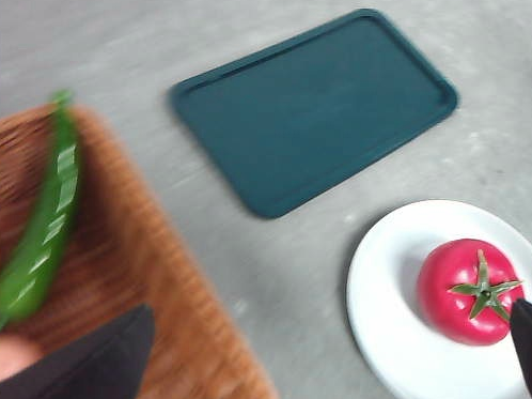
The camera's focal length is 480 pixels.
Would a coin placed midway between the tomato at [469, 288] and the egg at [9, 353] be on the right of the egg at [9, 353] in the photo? Yes
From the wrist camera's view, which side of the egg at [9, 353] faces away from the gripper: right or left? Left
